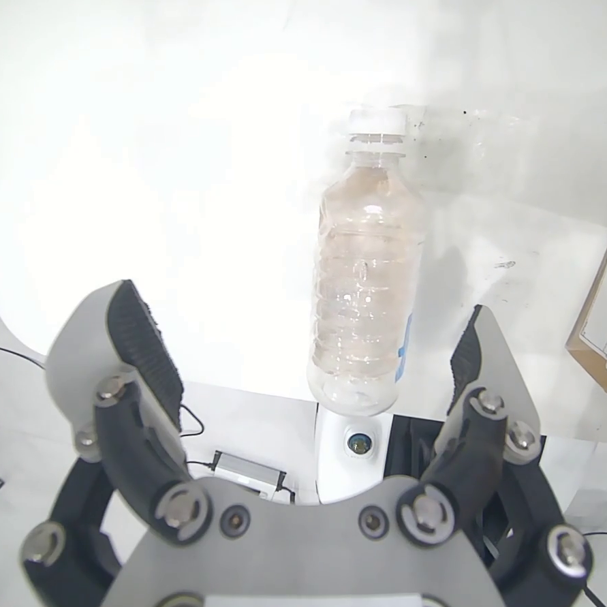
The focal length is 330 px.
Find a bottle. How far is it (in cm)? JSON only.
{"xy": [371, 217], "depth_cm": 17.1}
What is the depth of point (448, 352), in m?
0.256
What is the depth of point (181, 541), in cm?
5.4
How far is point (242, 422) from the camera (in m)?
1.146
